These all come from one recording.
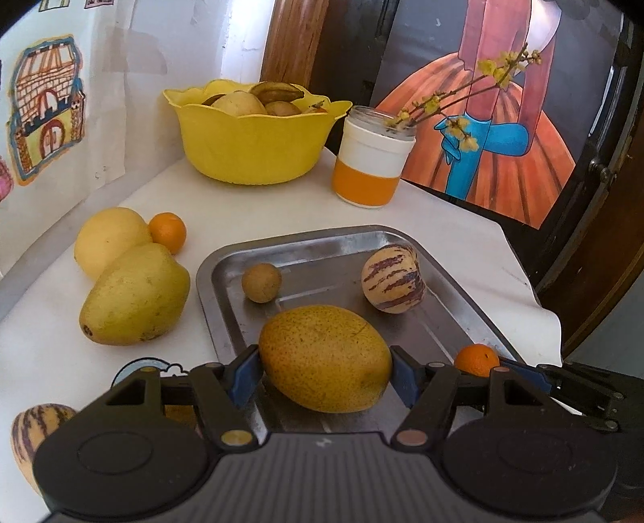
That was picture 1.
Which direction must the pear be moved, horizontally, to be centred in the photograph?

Right

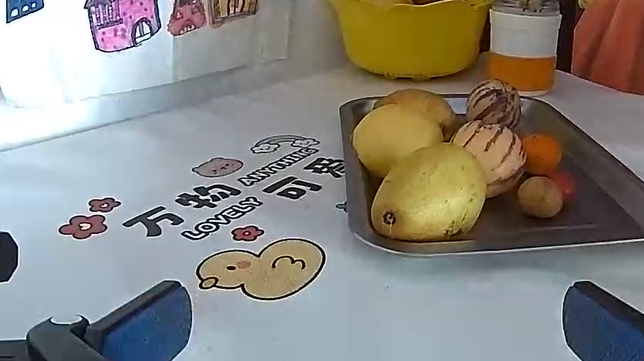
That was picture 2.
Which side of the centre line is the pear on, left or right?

Right

